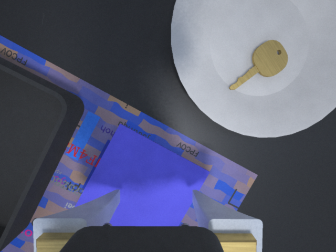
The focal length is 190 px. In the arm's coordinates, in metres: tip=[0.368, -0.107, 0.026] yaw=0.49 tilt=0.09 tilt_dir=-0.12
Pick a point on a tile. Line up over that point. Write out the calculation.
Tile: pixel (144, 181)
Going straight down, the gripper lands at: (156, 185)
Offset right in the image ≈ -0.010 m
Offset up in the image ≈ 0.004 m
Image right, in the arm's axes = (cos(yaw), sin(yaw)) = (cos(0.49), sin(0.49)) = (0.882, 0.471)
Image up, in the arm's axes = (-sin(yaw), cos(yaw)) = (-0.471, 0.882)
Move = offset right × image right + offset up × image up = -0.010 × (0.882, 0.471) + 0.004 × (-0.471, 0.882) = (-0.011, -0.001) m
New position = tip + move = (0.368, -0.107) + (-0.011, -0.001) = (0.357, -0.108) m
Length of the move = √((-0.011)² + (-0.001)²) = 0.011 m
Already lined up (within 0.02 m)? 0.011 < 0.02, so yes
